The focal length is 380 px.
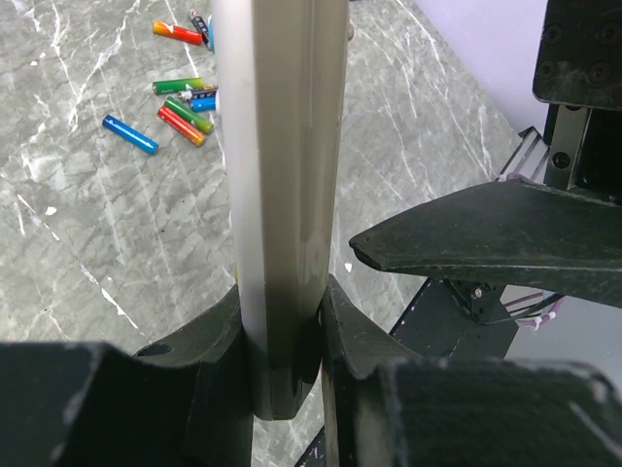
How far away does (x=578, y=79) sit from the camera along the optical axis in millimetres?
116

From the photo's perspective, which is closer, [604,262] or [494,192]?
[604,262]

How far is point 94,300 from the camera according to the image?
257 mm

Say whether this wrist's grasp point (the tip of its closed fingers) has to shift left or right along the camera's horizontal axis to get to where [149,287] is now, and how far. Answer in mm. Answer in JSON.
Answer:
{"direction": "left", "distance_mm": 111}

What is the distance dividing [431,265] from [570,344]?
522 mm

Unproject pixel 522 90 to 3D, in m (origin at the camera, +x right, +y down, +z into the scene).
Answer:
(0.343, -0.234, 0.608)

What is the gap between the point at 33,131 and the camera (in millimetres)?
273

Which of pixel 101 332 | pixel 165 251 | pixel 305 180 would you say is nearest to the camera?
pixel 305 180

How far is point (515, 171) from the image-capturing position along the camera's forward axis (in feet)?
1.859

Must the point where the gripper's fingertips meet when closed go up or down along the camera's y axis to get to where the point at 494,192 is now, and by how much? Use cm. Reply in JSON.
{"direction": "up", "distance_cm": 3.1}

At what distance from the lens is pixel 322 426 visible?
0.997ft

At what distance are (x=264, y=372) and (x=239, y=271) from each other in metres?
0.032

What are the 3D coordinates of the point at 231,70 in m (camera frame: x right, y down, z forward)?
(-0.012, -0.025, 0.057)

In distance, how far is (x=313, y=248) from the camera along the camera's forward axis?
0.086 metres

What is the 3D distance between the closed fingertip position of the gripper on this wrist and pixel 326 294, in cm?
3.4

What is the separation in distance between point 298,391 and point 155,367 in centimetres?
7.6

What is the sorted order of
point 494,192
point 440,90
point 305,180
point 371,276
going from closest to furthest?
point 305,180
point 494,192
point 371,276
point 440,90

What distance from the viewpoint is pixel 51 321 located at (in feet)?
0.795

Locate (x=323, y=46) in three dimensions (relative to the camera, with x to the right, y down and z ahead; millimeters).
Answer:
(2, -30, 60)

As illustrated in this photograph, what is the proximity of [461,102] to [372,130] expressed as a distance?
0.663 ft

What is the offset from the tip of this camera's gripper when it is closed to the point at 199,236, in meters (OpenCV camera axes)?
(-0.083, -0.017, 0.157)

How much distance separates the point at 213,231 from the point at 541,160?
56.4cm

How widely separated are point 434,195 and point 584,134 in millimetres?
339

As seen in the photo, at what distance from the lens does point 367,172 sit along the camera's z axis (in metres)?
0.419

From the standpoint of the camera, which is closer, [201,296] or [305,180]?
[305,180]

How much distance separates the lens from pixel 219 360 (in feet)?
0.229

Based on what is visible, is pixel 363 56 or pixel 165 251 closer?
pixel 165 251
